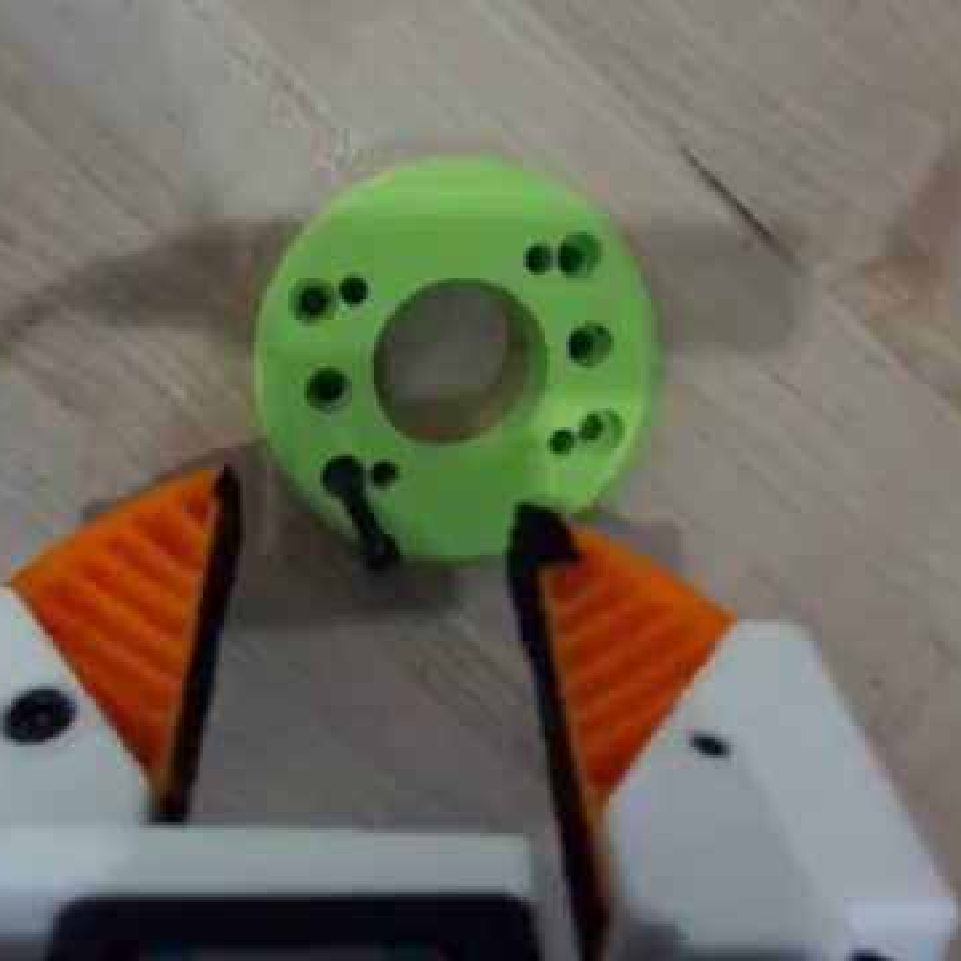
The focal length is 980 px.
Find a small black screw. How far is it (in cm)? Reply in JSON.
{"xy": [359, 508], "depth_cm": 20.6}
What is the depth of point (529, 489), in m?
0.214
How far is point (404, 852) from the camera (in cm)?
10.0
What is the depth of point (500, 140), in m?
0.220
